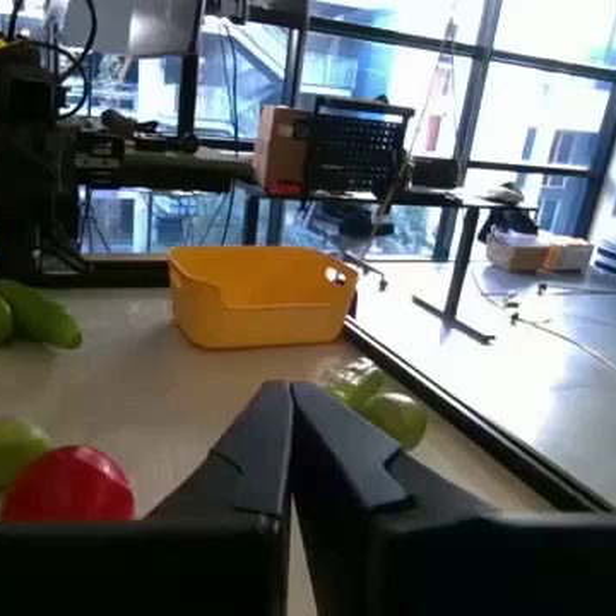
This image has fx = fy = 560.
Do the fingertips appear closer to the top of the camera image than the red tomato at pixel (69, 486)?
Yes.
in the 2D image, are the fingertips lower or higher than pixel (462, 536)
In the 2D image, the fingertips appear higher than pixel (462, 536).
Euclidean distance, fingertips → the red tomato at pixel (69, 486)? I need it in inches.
Estimated at 8.3 inches.
